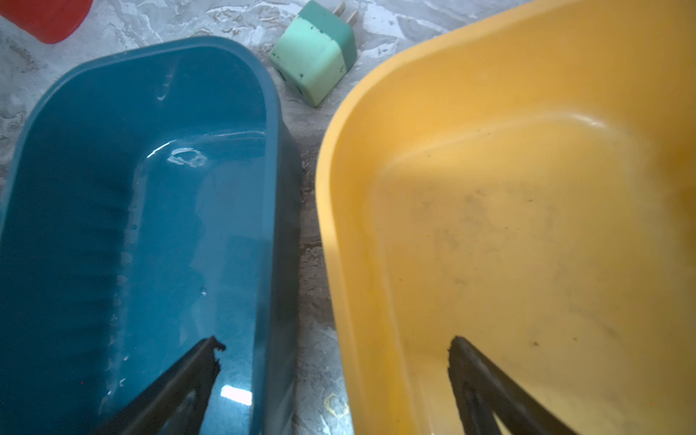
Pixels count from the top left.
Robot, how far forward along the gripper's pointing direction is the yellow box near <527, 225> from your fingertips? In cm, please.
Around 5.2 cm forward.
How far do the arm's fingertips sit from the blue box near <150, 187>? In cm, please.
The fingertips are 19.7 cm from the blue box near <150, 187>.
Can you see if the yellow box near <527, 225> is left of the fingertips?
No
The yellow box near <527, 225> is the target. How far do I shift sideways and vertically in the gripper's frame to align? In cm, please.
The sideways and vertical offset from the gripper's axis to the yellow box near <527, 225> is 10.1 cm right and 2.5 cm up.
